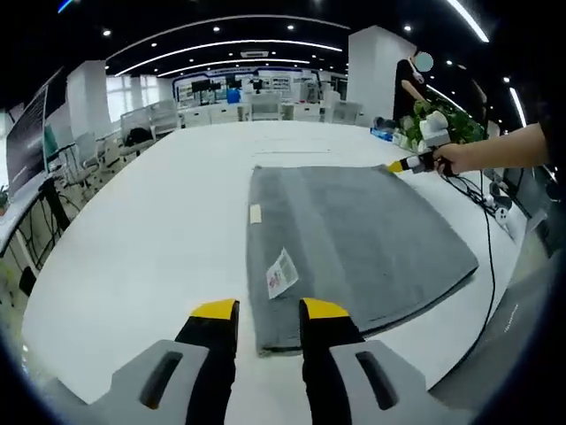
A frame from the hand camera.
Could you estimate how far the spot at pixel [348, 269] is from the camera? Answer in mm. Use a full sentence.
From the lens, the spot at pixel [348, 269] is about 201 mm away.
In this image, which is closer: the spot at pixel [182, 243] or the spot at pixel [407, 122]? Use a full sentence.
Looking at the spot at pixel [182, 243] and the spot at pixel [407, 122], the camera sits closer to the spot at pixel [182, 243].
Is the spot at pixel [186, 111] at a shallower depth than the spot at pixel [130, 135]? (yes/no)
no
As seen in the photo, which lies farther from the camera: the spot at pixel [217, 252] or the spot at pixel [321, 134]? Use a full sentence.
Of the spot at pixel [217, 252] and the spot at pixel [321, 134], the one sitting further away is the spot at pixel [321, 134].
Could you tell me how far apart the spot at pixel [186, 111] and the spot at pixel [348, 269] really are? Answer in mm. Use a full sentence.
The direct distance between the spot at pixel [186, 111] and the spot at pixel [348, 269] works out to 2945 mm.
